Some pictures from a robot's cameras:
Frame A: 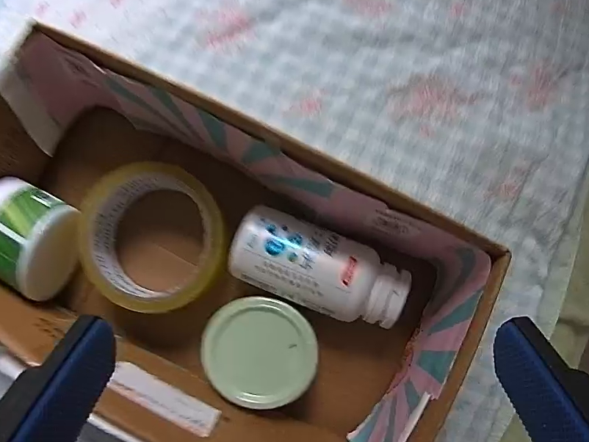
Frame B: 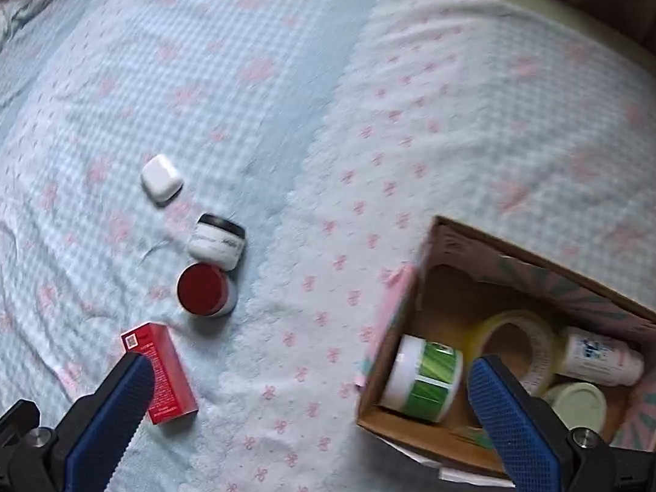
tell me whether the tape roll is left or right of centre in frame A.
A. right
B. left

B. left

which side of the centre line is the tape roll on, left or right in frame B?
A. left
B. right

B. right

